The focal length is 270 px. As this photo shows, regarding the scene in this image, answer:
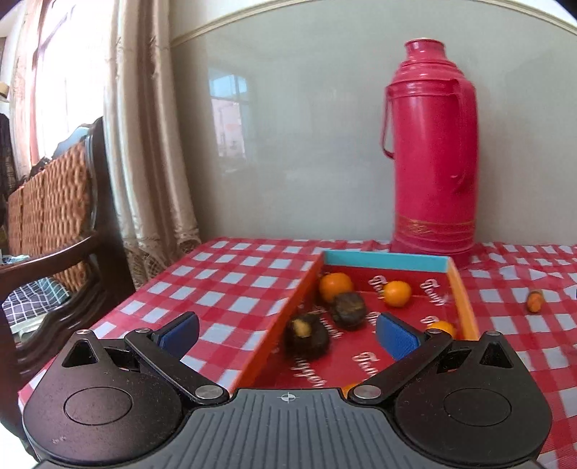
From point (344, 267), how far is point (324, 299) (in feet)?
0.185

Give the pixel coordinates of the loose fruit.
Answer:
(534, 301)

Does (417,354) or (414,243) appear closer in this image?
(417,354)

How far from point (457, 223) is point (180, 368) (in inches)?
15.18

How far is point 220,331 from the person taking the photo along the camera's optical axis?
0.294 m

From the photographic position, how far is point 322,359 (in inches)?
9.44

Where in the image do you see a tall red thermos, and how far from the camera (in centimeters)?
(432, 151), 30.7 centimeters

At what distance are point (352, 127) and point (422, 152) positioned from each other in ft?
0.622

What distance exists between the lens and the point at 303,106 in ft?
1.585

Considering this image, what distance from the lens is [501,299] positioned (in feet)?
0.880

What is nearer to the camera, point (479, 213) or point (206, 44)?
point (479, 213)

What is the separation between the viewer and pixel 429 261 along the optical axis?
291mm

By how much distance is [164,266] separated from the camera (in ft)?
1.923

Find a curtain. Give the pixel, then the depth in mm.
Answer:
[144,144], 510 mm

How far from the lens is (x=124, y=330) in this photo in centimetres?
29.7

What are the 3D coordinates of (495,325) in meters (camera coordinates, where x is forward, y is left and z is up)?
(0.232, -0.236, -0.086)

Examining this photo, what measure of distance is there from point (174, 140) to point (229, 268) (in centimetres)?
33.1

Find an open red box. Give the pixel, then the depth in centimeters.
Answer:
(389, 260), 31.3 centimeters

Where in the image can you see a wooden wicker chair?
[54,202]

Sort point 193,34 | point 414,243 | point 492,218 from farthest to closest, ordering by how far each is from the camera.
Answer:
point 193,34, point 492,218, point 414,243

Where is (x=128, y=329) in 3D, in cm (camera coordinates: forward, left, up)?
(29.9, 20.9, -10.6)

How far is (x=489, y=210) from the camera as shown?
1.388ft
